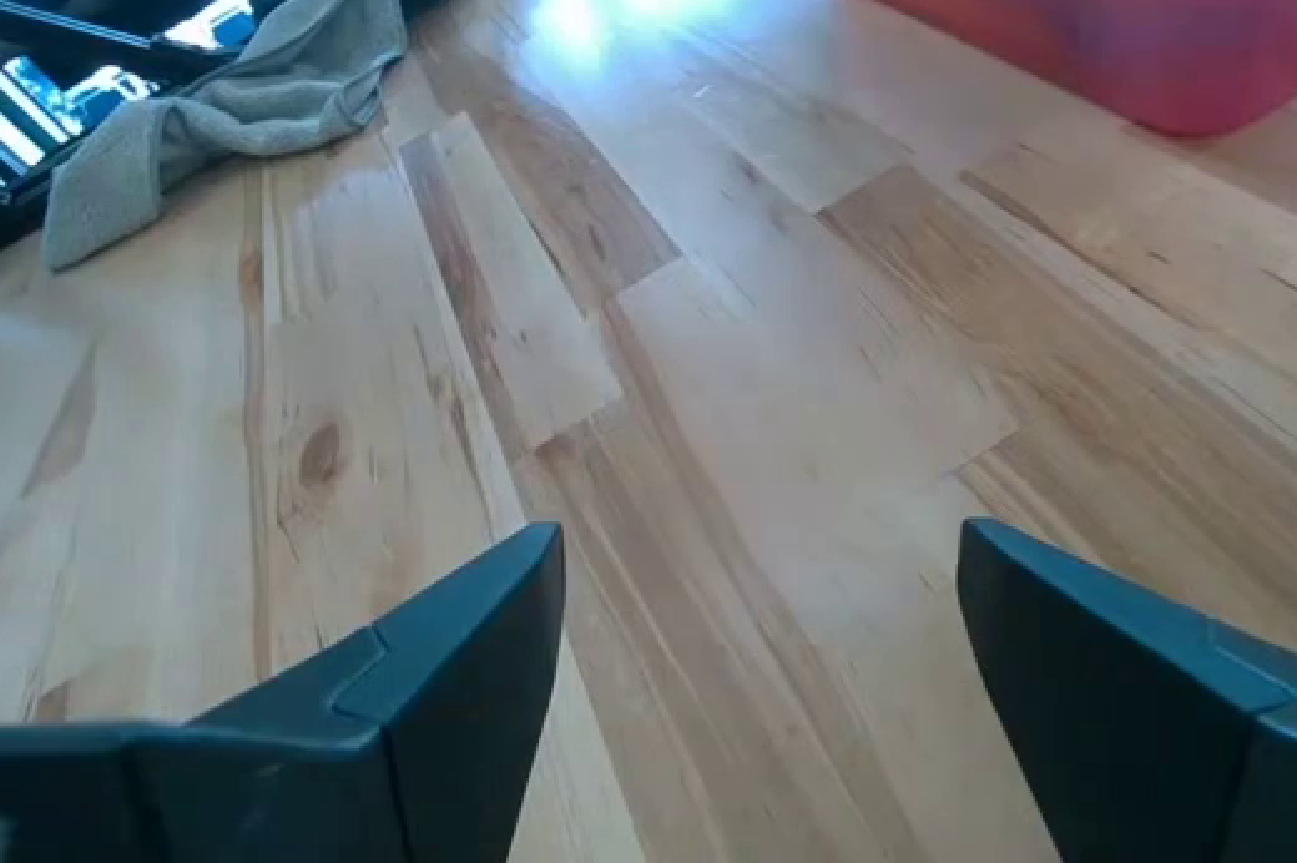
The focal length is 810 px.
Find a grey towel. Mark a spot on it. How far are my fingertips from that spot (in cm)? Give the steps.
Where the fingertips would meet: pixel (769, 555), depth ≈ 10.9 cm
Grey towel: pixel (293, 93), depth ≈ 52.8 cm
Forward = object depth − fingertip depth = 52.8 − 10.9 = 41.9 cm
Right of the fingertips ≈ -27.3 cm
Down from the fingertips ≈ -23.1 cm
Total distance = √(forward² + right² + down²) = √(41.9² + (-27.3)² + (-23.1)²) = 55.1 cm
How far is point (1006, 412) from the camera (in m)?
0.207
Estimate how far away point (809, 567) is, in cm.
19.8
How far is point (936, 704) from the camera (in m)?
0.167
